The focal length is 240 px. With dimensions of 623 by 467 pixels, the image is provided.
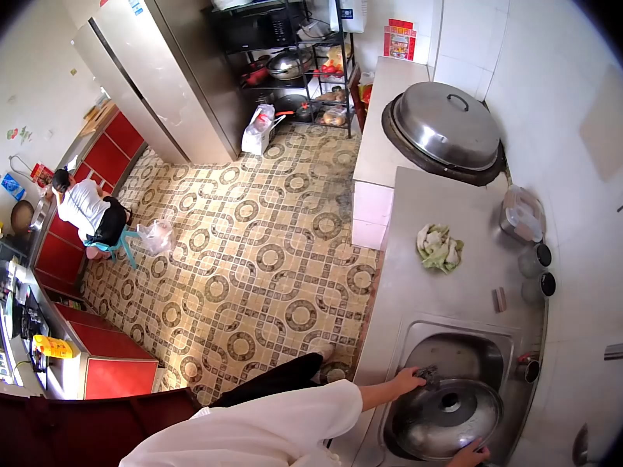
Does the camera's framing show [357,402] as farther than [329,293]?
No

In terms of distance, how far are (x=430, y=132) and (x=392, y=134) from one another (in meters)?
0.179

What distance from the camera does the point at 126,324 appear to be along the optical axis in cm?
144.6

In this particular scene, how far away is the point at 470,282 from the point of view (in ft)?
1.971

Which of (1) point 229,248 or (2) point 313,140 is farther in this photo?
(2) point 313,140

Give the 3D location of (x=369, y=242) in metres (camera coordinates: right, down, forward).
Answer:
(0.343, 0.050, 1.387)

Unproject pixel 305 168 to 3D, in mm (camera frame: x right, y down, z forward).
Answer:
(-46, -519, 1882)

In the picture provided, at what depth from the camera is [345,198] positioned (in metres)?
1.690

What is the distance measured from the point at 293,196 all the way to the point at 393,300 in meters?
1.297

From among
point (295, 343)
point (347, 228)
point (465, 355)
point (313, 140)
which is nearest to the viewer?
point (465, 355)

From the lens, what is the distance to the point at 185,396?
1094 millimetres

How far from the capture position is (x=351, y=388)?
330 millimetres

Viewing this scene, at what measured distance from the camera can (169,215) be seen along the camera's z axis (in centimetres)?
185.8

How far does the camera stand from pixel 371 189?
980 mm

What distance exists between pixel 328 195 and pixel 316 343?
3.353 ft

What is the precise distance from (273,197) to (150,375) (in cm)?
160.1

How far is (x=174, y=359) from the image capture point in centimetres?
130.8

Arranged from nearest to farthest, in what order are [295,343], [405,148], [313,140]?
[405,148] < [295,343] < [313,140]

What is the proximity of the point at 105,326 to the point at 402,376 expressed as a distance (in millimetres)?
2433

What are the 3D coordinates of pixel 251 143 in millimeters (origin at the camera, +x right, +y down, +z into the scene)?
(-492, -754, 1855)

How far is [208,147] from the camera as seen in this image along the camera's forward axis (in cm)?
184.7

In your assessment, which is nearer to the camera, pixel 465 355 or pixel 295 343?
pixel 465 355

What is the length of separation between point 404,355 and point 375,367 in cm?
8.3
